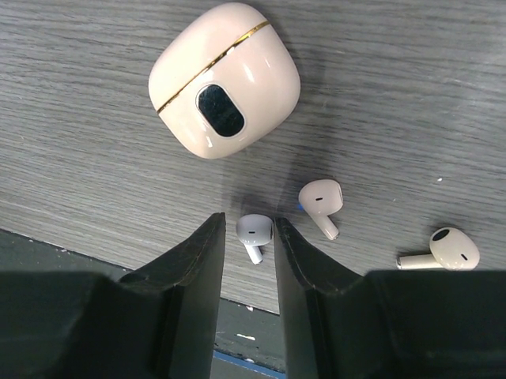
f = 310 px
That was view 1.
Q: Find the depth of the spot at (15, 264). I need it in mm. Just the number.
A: 242
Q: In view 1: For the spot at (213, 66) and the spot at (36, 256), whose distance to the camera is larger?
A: spot at (36, 256)
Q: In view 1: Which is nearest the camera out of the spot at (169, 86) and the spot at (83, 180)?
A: spot at (169, 86)
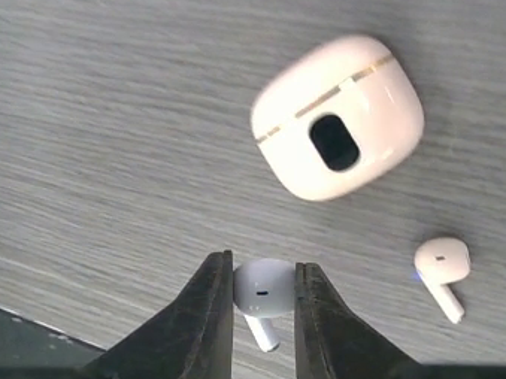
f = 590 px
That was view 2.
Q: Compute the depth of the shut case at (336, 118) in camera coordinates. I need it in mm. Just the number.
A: 178
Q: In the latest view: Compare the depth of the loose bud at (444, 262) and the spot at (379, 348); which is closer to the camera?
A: spot at (379, 348)
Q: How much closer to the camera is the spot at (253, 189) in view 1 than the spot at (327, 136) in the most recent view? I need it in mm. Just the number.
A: 36
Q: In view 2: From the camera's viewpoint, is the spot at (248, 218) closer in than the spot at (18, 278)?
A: yep
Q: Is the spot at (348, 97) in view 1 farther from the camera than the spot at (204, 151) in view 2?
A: nope
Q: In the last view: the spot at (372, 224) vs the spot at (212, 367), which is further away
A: spot at (372, 224)
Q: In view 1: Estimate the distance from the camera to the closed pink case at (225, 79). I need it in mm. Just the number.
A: 98
